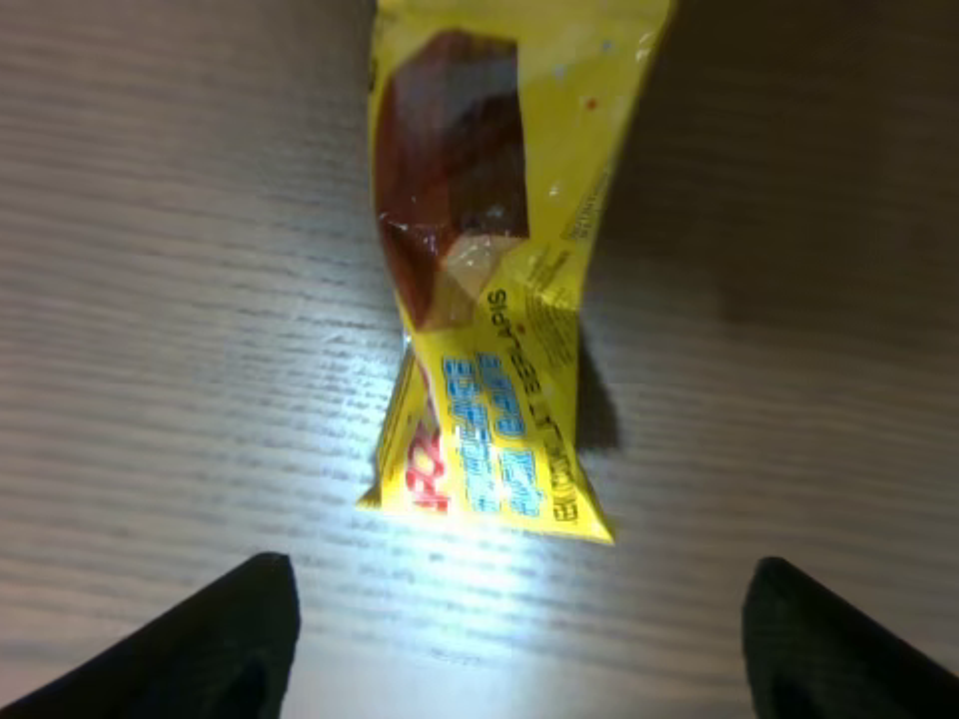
Prompt: Give the distance from the end effector fingertips to the yellow packet. [cm] Just the number.
Response: 7.7

